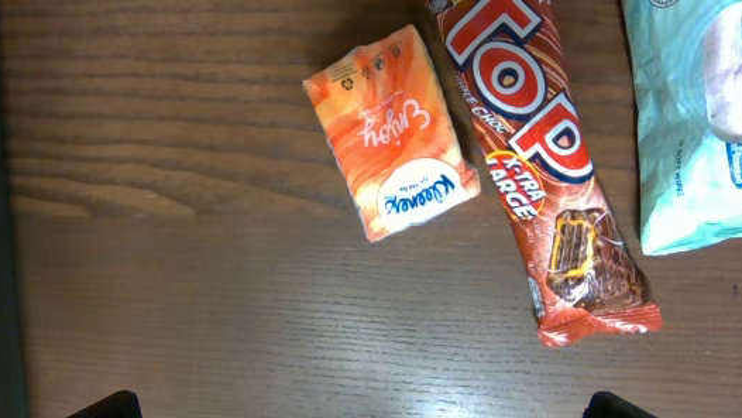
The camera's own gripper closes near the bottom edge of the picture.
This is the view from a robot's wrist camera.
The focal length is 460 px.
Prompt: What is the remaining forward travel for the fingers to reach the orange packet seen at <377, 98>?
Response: 121 millimeters.

